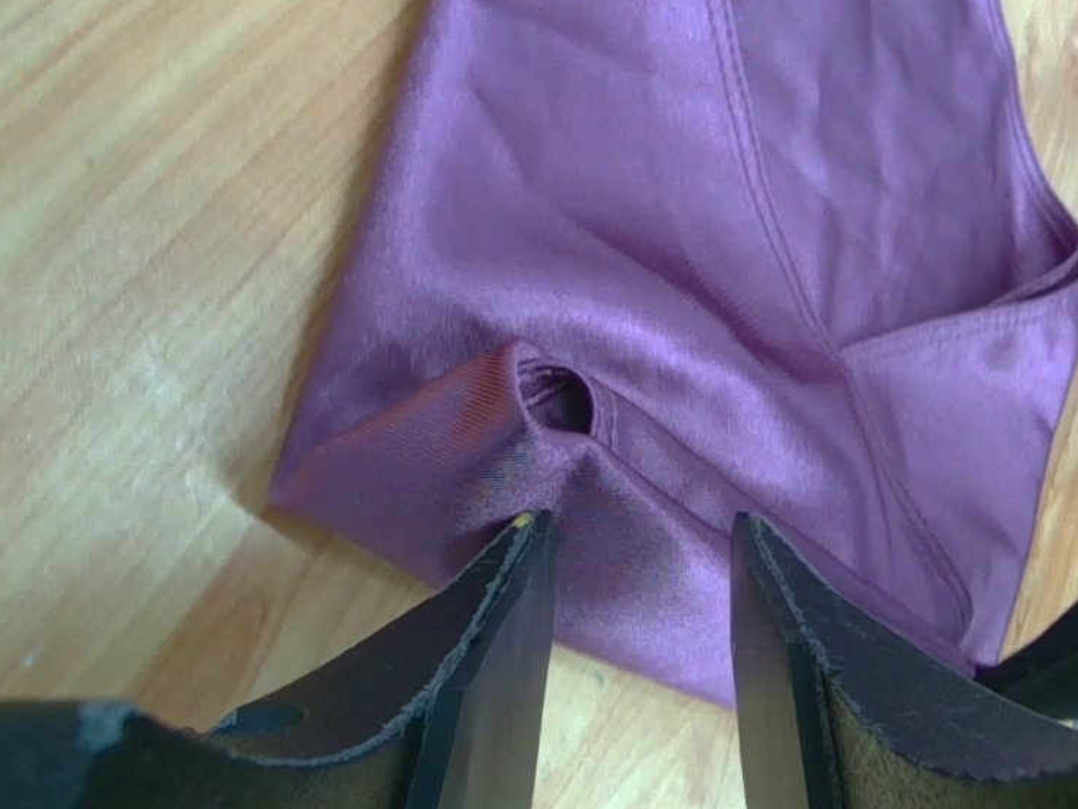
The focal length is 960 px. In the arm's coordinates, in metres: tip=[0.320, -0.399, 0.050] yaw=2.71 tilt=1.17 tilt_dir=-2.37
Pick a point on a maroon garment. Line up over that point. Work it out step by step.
Maroon garment: at (714, 302)
Spot straight below the gripper: (517, 543)
Offset right in the picture ≈ 0.047 m
Offset up in the picture ≈ 0.055 m
Picture right, in the arm's axes = (cos(yaw), sin(yaw)) = (cos(2.71), sin(2.71)) = (-0.908, 0.418)
Picture up, in the arm's axes = (-sin(yaw), cos(yaw)) = (-0.418, -0.908)
Move = offset right × picture right + offset up × picture up = 0.047 × (-0.908, 0.418) + 0.055 × (-0.418, -0.908) = (-0.066, -0.030) m
Target = tip + move = (0.320, -0.399) + (-0.066, -0.030) = (0.254, -0.429) m
Length of the move = √((-0.066)² + (-0.030)²) = 0.072 m
Lined up to begin with (within 0.02 m)? 0.072 ≥ 0.02, so no
